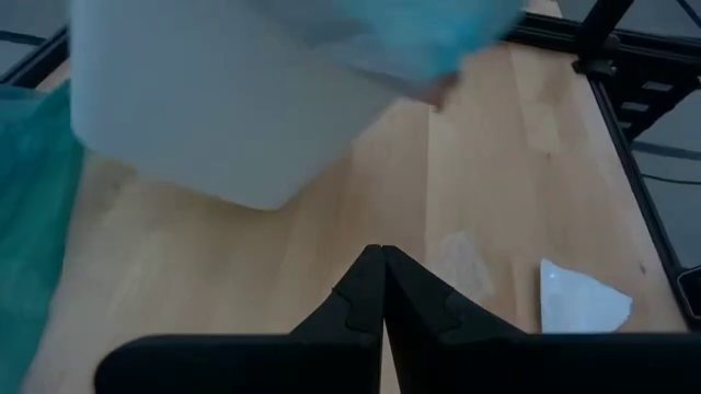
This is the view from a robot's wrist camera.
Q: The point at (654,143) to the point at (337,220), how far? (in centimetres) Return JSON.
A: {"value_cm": 192.9}
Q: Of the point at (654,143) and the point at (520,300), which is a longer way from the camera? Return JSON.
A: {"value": "point at (654,143)"}
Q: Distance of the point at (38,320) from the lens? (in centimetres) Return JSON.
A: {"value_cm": 26.6}
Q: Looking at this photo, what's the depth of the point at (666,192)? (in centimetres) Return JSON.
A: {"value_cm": 146.3}
